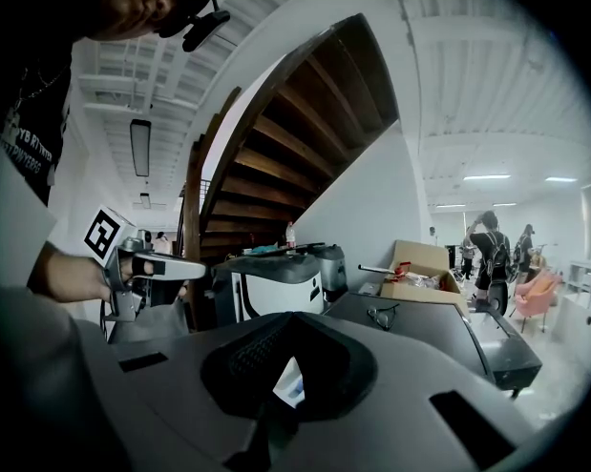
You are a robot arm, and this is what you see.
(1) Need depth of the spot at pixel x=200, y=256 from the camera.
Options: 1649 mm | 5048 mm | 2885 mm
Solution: 1649 mm
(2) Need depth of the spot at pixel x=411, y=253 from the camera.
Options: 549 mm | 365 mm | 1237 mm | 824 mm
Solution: 1237 mm
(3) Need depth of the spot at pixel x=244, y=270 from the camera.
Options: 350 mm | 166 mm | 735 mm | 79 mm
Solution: 735 mm
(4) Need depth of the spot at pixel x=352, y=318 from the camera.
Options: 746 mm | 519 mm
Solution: 519 mm
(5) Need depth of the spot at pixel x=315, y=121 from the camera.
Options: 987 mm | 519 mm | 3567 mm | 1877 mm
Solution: 987 mm
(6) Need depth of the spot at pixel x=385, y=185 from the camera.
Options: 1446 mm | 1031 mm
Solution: 1446 mm
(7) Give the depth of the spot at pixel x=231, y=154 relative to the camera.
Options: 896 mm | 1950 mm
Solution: 896 mm
